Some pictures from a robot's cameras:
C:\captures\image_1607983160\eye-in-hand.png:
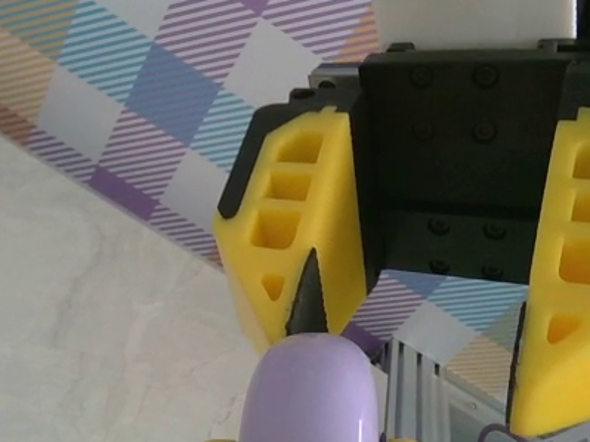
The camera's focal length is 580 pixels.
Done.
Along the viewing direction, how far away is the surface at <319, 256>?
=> 0.123m
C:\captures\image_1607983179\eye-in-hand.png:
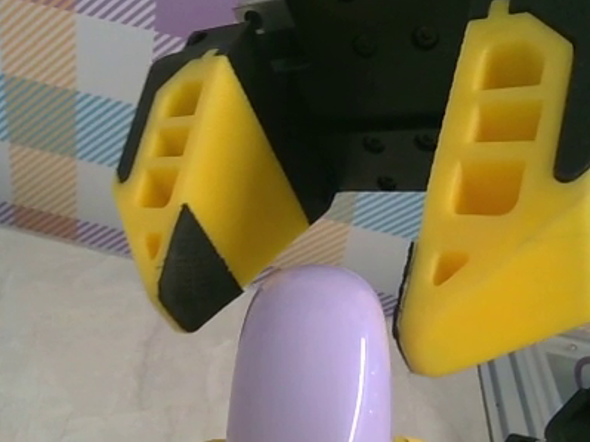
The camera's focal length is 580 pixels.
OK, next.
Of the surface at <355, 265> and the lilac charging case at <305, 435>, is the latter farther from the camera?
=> nope
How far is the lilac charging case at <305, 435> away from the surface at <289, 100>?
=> 0.117m
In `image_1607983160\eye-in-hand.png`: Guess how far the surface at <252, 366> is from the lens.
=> 0.591m
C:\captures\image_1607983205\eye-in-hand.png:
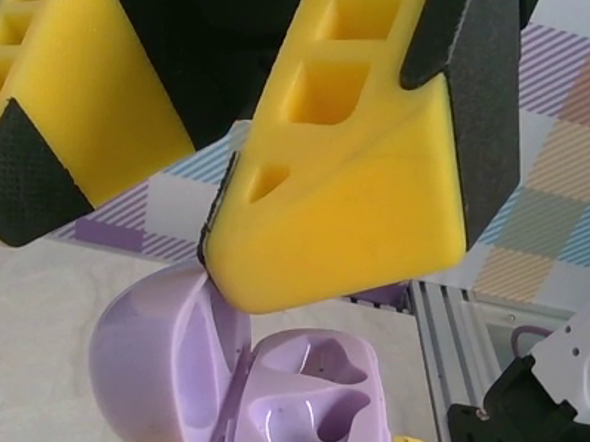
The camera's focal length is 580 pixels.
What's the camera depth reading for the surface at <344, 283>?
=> 0.087m
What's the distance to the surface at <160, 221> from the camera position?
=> 0.742m
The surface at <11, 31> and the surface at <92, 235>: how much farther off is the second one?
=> 0.635m
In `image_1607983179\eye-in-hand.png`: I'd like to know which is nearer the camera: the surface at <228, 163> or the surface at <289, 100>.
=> the surface at <228, 163>
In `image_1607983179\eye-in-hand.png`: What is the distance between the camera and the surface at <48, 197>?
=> 0.767m
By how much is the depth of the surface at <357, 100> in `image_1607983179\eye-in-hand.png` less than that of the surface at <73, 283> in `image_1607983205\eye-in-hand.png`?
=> 0.456m
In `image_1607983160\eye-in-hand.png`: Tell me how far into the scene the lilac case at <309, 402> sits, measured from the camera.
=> 0.076m
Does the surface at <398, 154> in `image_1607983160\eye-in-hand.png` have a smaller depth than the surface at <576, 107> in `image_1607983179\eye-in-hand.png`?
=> nope
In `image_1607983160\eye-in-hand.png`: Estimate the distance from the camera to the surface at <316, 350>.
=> 0.083m
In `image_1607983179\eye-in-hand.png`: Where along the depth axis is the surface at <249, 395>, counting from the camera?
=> 0.065m
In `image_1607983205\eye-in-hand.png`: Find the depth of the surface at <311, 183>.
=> 0.075m
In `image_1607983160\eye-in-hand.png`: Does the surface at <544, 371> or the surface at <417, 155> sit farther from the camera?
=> the surface at <417, 155>
